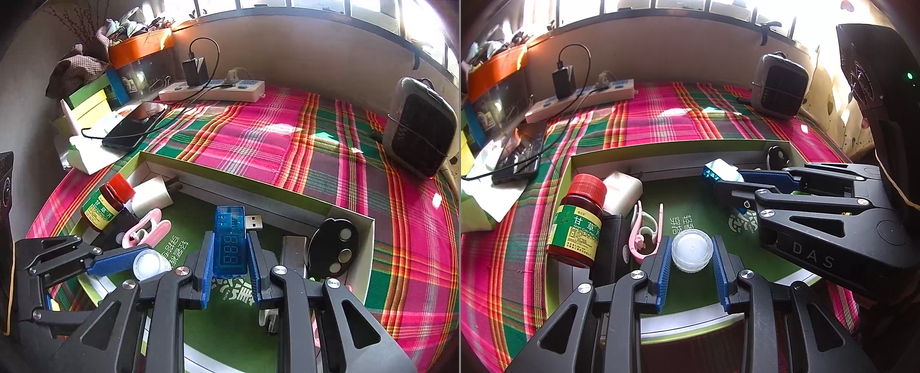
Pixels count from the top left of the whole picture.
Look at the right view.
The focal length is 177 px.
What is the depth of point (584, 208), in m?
0.090
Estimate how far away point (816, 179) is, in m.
0.108
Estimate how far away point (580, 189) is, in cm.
9.4
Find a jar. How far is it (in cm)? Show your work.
Location: (692, 252)
Endpoints: (692, 228), (692, 273)
Apparent size = 273 - 228 = 45 px
True size: about 2.9 cm
Depth = focal length * true size / apparent size = 177 * 2.9 / 45 = 11.4 cm
